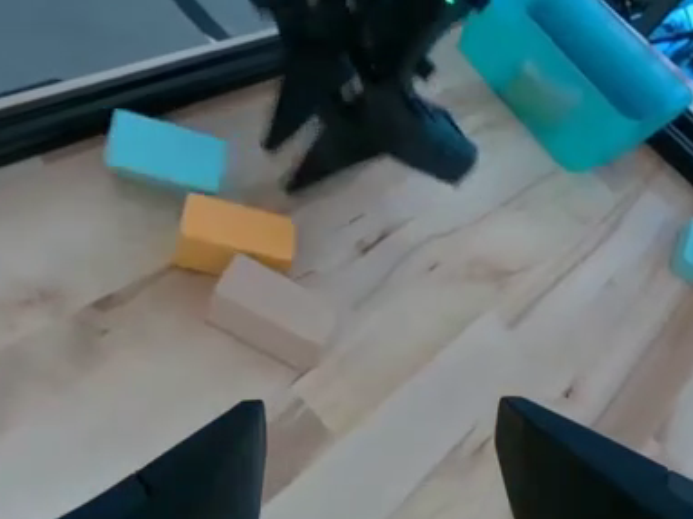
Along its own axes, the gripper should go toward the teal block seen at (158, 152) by 10.2 cm to the left and 3.5 cm up.
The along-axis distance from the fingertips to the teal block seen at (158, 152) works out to 23.5 cm.
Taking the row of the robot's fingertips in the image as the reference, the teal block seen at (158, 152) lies above it.
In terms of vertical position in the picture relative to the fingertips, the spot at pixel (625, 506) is further down.
